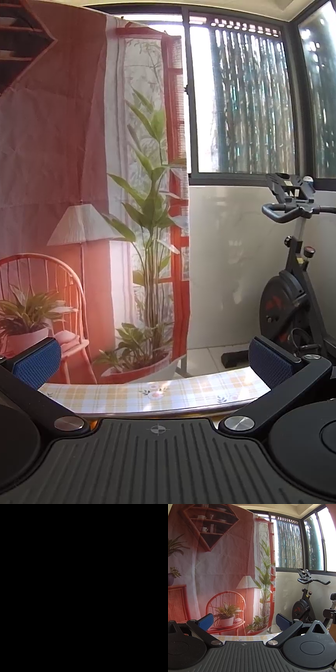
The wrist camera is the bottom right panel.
1. What's the depth to the spot at 217,511 in mm?
627 mm
2. Please determine whether the hanging printed backdrop at pixel 220,562 is closer to the camera than the spot at 300,559. Return a boolean.
true
3. In this image, is the spot at 174,588 over 220 mm away from the camera? Return a boolean.
true
4. What's nearer the camera in this picture, the spot at 250,633 or the spot at 248,560?
the spot at 248,560
5. How far into the scene is the spot at 302,608, counting from the camera in mm?
1322 mm
